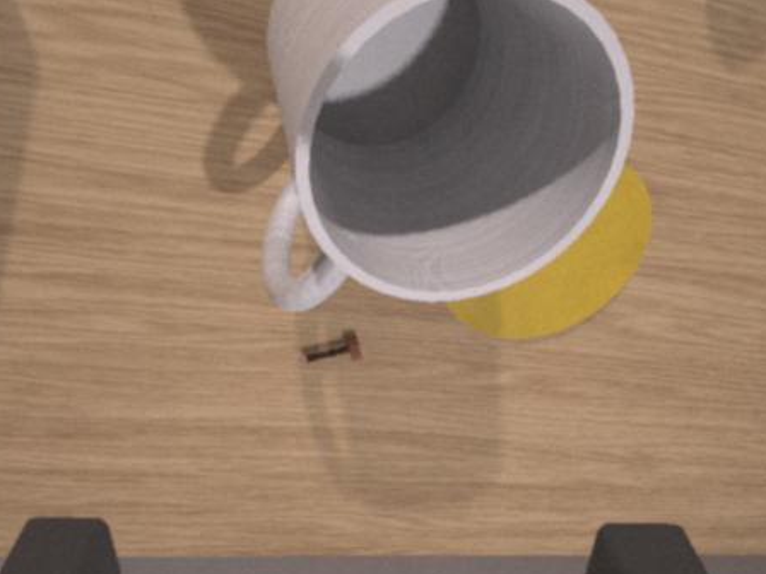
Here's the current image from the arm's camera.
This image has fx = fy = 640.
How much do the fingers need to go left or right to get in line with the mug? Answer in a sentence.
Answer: Measured sideways from the fingers, the position of the mug is 3.3 cm to the right.
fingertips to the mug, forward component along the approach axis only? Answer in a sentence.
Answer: Ignoring sideways offset, the mug is ahead of the fingertips along the gripper's axis by 19.1 cm.
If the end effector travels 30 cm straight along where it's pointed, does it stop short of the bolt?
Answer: no
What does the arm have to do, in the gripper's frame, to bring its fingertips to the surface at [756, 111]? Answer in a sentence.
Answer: The arm brings its fingertips to the surface at [756, 111] by translating the gripper 17.0 cm to the right, 0.4 cm up and 21.9 cm forward.
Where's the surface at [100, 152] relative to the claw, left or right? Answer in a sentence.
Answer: Relative to my fingers, the surface at [100, 152] is on my left.
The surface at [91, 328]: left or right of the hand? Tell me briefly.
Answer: Measured against the claw, the surface at [91, 328] lies left.
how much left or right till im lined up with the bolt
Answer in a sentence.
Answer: Measured left/right from the fingertips, the bolt sits 0.5 cm to the left.
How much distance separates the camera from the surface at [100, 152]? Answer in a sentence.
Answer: The surface at [100, 152] lies at roughly 23.9 cm from the camera.
